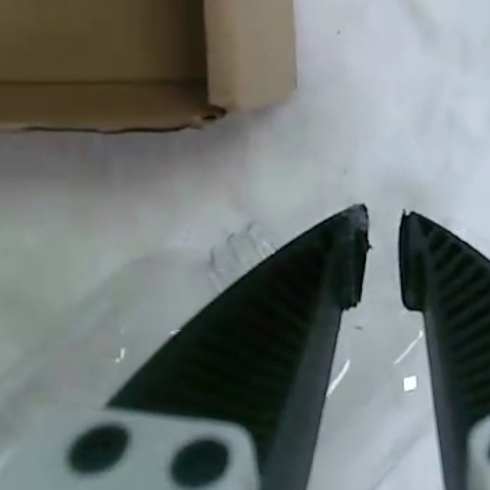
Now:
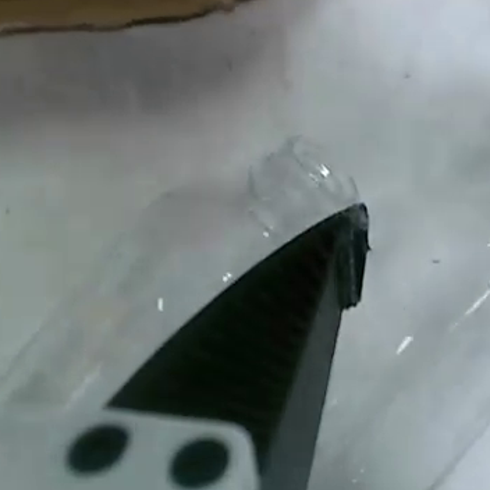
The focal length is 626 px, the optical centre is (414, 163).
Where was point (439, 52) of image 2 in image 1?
[372, 154]
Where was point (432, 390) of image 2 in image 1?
[354, 444]
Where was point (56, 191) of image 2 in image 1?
[39, 251]
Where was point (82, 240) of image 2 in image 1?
[57, 295]
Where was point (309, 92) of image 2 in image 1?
[264, 180]
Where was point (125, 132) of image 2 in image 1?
[105, 204]
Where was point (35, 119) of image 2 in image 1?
[29, 188]
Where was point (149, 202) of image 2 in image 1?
[119, 265]
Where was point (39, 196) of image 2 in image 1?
[24, 255]
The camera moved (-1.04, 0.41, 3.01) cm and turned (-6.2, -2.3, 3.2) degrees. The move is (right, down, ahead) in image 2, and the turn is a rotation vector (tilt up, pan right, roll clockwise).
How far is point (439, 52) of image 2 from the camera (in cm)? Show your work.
Same point in image 1: (372, 154)
Lens distortion: small
Corrected for the turn = (372, 154) rotated by (6.2, 2.3, -3.2) degrees = (395, 88)
Shift in x = 395 - 439 = -44 px
Pixels from centre = 395 - 414 = -19 px
Depth = (focal length * move right - pixels from centre * move ahead) / shift = (626 * (-1.04) - (-19) * 3.01) / (-44) = (-651.04 - (-57.19)) / (-44) = -593.85 / (-44) = 13.5 cm
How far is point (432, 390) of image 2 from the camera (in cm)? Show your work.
Same point in image 1: (354, 444)
Lens distortion: small
Corrected for the turn = (354, 444) rotated by (6.2, 2.3, -3.2) degrees = (394, 368)
Shift in x = 394 - 432 = -38 px
Pixels from centre = 394 - 414 = -20 px
Depth = (focal length * move right - pixels from centre * move ahead) / shift = (626 * (-1.04) - (-20) * 3.01) / (-38) = (-651.04 - (-60.2)) / (-38) = -590.84 / (-38) = 15.5 cm
